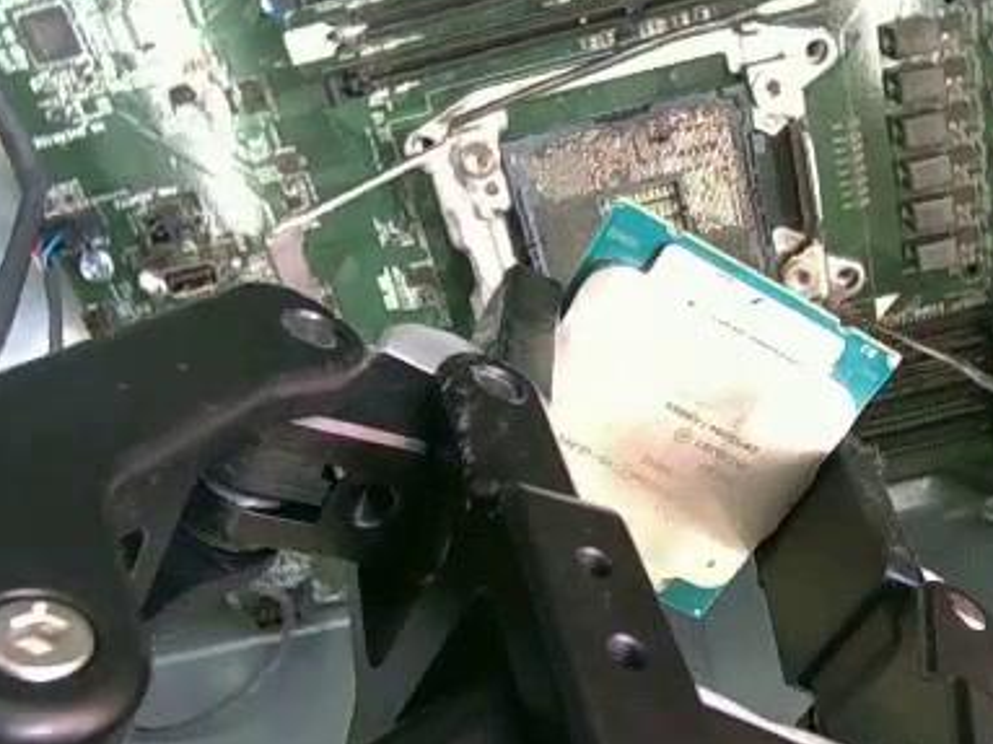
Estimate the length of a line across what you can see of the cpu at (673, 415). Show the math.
Actual size ≈ 4.2 cm
Edges: (555, 348), (803, 489)
Size in the image = √((803 - 555)² + (489 - 348)²) = 285 px
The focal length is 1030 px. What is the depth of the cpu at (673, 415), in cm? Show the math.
Distance = focal length · actual size / size in the image = 1030 · 4.2 / 285 = 15.2 cm
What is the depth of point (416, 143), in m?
0.248
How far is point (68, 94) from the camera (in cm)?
23.9
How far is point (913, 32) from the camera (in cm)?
23.5
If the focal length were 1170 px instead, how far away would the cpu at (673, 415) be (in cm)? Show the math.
Distance = focal length · actual size / size in the image = 1170 · 4.2 / 285 = 17.2 cm
